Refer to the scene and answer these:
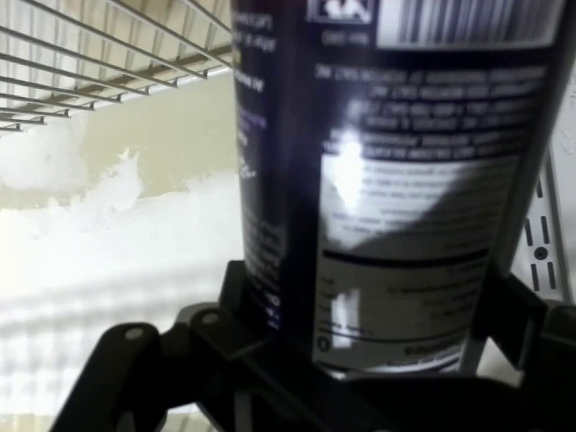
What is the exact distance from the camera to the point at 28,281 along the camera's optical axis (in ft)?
1.403

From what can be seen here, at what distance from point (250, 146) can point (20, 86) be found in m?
0.249

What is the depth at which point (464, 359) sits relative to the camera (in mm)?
125

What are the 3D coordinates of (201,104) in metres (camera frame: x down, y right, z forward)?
(-0.091, -0.071, 0.360)

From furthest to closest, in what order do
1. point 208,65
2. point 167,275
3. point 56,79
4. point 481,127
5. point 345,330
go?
point 167,275 → point 208,65 → point 56,79 → point 345,330 → point 481,127

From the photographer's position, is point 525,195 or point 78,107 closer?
point 525,195

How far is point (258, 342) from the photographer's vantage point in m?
0.099

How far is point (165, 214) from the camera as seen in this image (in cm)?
38.4

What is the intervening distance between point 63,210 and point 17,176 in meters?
0.058

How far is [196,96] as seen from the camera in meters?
0.360

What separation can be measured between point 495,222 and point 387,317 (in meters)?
0.034

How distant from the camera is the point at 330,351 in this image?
11.5cm

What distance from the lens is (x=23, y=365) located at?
442 mm

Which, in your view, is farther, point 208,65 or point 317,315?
point 208,65

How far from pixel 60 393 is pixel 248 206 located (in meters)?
0.426

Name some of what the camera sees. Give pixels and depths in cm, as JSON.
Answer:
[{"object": "blue can", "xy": [398, 198], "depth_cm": 9.4}]

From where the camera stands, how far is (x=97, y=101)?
356 millimetres

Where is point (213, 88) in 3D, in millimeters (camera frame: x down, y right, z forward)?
(-103, -60, 354)
